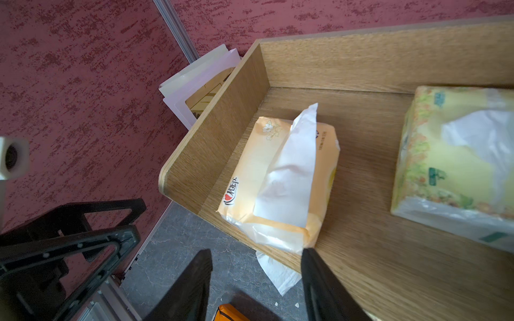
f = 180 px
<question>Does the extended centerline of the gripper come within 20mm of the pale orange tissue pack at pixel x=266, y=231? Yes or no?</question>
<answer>No</answer>
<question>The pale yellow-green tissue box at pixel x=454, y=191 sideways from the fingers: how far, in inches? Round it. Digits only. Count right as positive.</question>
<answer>6</answer>
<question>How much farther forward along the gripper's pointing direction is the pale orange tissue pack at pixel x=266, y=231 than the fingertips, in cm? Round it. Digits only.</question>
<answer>5</answer>
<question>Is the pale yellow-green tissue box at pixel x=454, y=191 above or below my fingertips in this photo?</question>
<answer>Above</answer>
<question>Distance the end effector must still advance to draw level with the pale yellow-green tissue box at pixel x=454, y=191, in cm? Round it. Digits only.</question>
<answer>5</answer>
